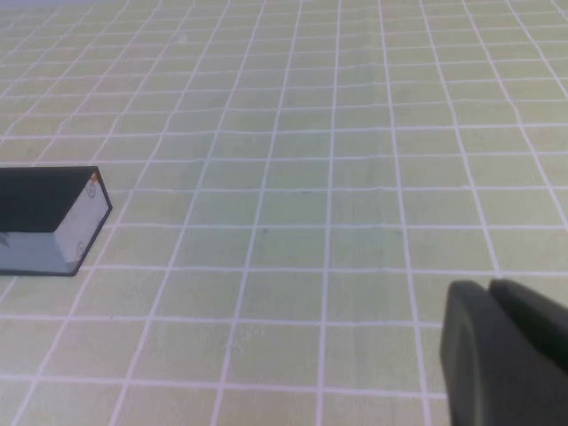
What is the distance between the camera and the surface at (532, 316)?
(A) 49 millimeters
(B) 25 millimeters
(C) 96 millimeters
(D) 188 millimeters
C
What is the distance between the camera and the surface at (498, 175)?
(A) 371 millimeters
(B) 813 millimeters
A
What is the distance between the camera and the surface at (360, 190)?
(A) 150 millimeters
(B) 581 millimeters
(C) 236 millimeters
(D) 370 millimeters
D
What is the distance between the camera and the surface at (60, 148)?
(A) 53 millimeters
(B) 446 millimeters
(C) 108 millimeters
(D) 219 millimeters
B
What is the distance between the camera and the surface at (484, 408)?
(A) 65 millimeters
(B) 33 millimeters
A
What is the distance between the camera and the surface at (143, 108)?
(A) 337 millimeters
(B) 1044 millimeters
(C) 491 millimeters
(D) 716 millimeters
C
